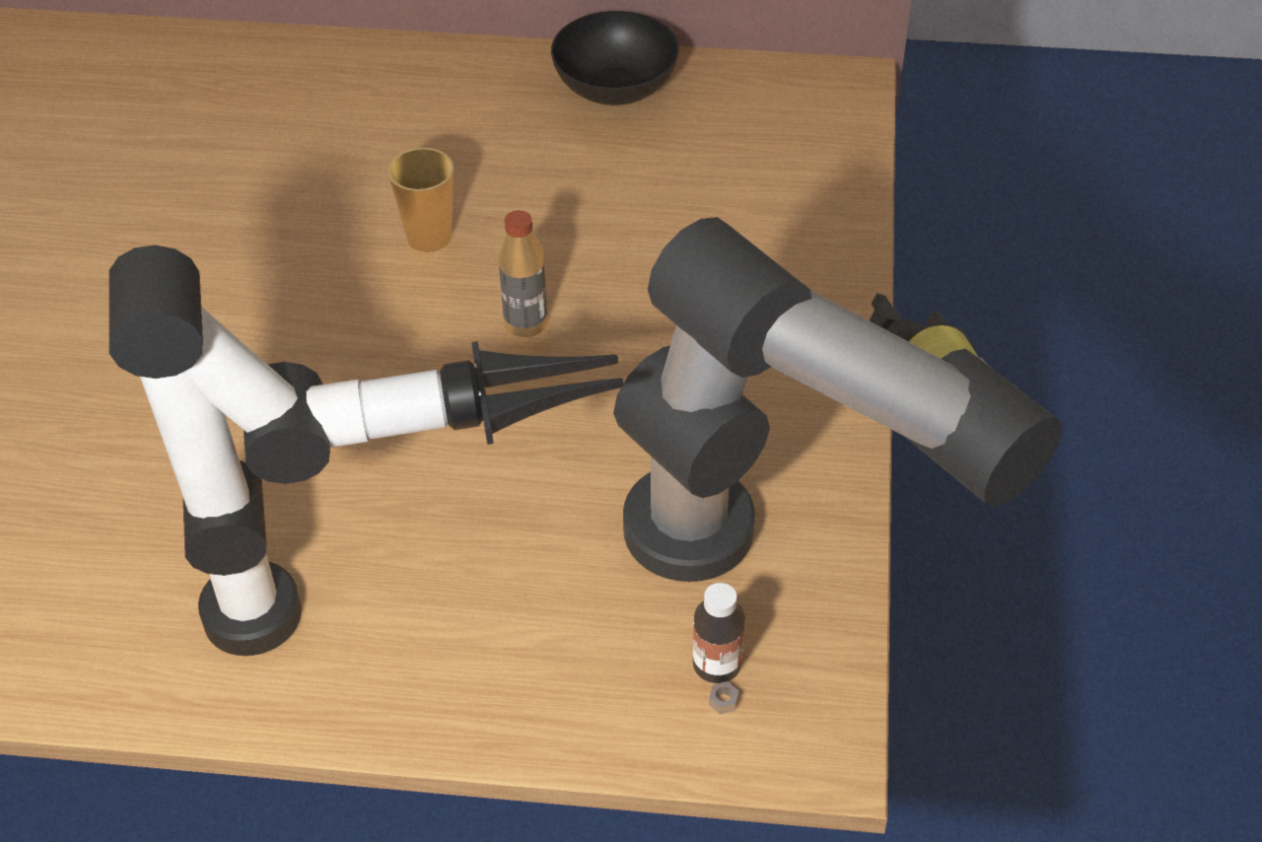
Operator: Give the depth of the nut located at (724,690) relative to the camera.
Robot: 171 centimetres
Operator: Could you tell me how far apart the spot at pixel (561,188) and the cup located at (424,196) really are?
Robot: 22 centimetres
Operator: the depth at the bottle located at (718,635)?
Robot: 166 centimetres
Operator: The spot at pixel (191,685): more than 300 centimetres from the lens or not?
Robot: Nope
Operator: Say how much deeper the cup located at (424,196) sits than the spot at pixel (233,563).
Robot: 40 centimetres
